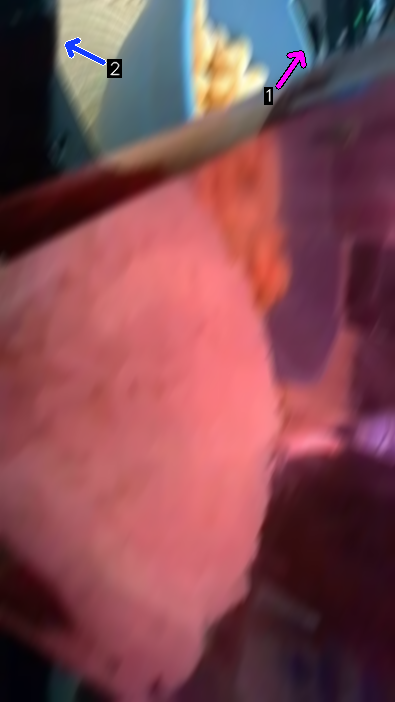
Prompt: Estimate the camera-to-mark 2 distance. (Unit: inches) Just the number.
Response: 5.6

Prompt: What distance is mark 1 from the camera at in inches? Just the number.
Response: 6.6

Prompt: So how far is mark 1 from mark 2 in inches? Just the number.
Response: 4.2

